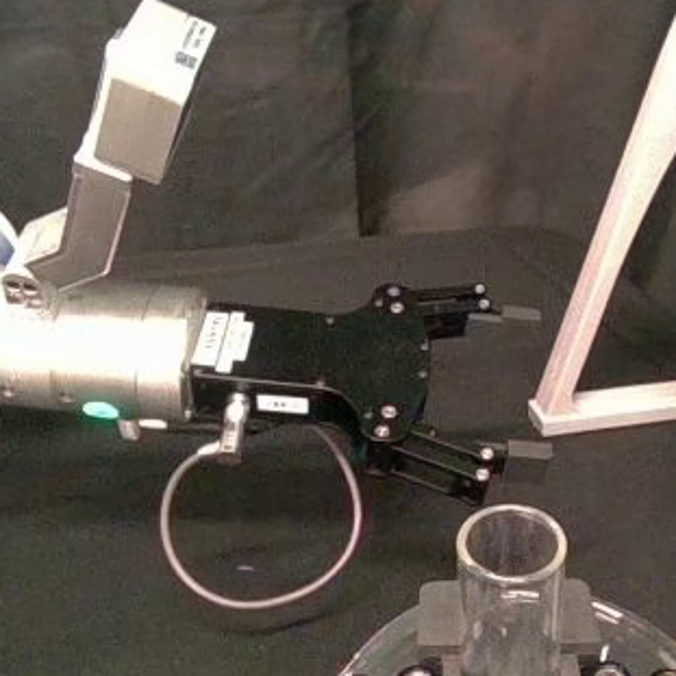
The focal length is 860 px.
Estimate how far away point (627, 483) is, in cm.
48.5
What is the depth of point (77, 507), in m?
0.440
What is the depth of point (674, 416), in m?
0.545
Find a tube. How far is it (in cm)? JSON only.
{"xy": [511, 548], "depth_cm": 14.5}
